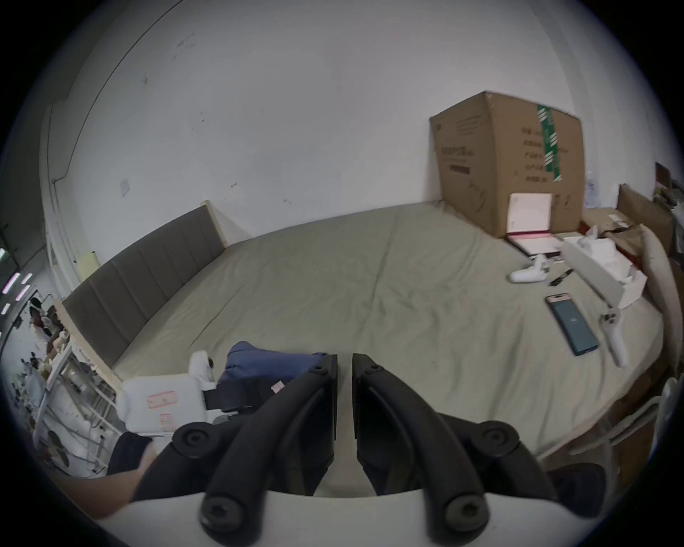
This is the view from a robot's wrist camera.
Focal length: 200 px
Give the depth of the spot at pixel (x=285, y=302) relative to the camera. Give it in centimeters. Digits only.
53.0
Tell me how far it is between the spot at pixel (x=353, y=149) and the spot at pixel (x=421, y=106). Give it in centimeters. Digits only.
47.7
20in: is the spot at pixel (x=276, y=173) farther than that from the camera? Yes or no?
yes
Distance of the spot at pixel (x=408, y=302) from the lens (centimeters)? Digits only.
41.9
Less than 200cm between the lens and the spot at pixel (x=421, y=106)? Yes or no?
yes
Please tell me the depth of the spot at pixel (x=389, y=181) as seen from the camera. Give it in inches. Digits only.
41.8
